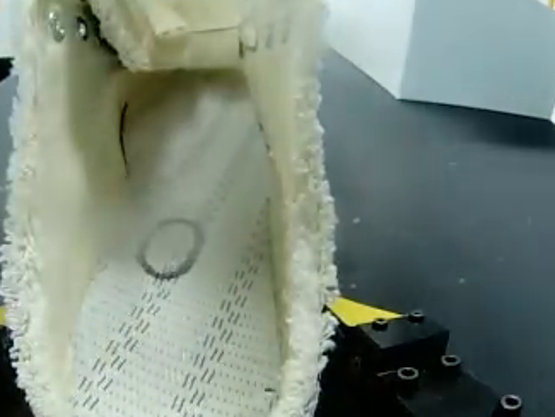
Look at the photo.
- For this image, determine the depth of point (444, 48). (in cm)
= 29.9
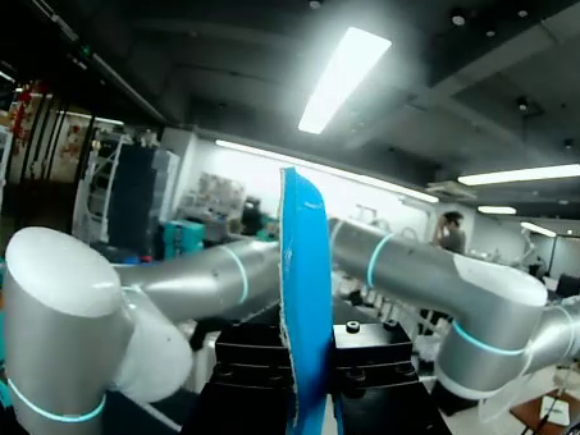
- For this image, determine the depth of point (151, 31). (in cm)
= 262.9
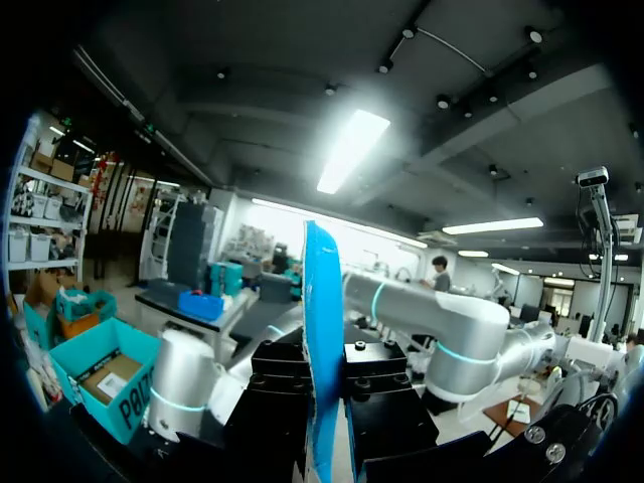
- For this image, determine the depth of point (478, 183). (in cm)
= 255.3
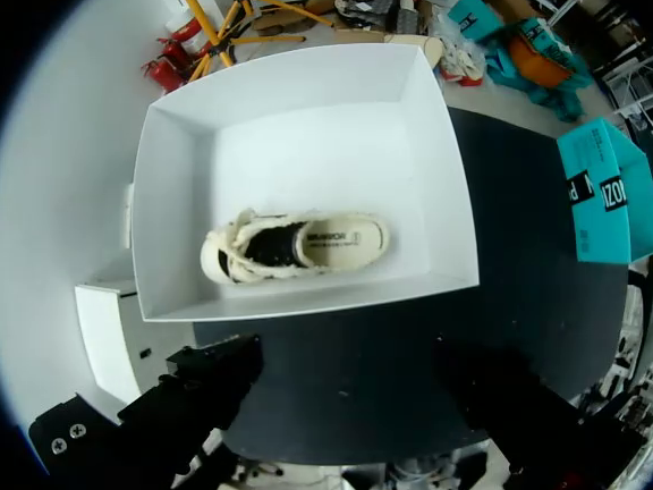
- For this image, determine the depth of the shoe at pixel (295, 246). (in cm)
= 26.6
